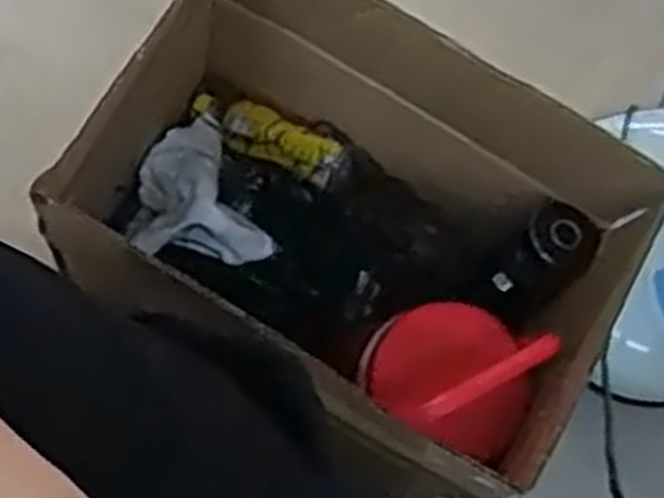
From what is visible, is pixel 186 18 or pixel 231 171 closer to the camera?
pixel 186 18

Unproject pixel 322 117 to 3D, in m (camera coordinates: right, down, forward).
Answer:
(-0.011, -0.141, 1.136)

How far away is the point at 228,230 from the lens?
3.531 ft

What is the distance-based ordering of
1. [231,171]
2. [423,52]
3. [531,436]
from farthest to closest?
[231,171]
[423,52]
[531,436]

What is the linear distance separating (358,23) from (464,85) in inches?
4.19

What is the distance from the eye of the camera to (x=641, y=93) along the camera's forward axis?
54.78 inches

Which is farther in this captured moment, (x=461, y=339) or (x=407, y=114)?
(x=407, y=114)

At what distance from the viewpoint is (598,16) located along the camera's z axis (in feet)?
4.59

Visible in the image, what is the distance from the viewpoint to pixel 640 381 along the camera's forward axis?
47.87 inches

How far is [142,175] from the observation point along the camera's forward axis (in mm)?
1127

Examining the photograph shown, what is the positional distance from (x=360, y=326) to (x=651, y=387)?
1.130 ft

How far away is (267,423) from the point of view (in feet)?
3.41

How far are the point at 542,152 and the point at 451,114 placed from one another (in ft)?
0.30

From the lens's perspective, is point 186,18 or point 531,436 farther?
point 186,18

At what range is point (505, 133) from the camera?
969 millimetres

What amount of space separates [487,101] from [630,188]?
147mm

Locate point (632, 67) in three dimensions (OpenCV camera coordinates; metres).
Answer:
(0.384, -0.232, 1.388)

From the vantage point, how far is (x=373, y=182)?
46.75 inches

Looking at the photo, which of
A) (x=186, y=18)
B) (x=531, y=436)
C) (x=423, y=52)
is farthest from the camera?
(x=186, y=18)

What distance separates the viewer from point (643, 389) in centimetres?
121.5

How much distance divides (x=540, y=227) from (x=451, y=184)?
0.15m

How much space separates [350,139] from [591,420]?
1.326 ft

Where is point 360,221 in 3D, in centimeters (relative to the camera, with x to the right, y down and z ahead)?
(3.1, -3.1, 119.7)
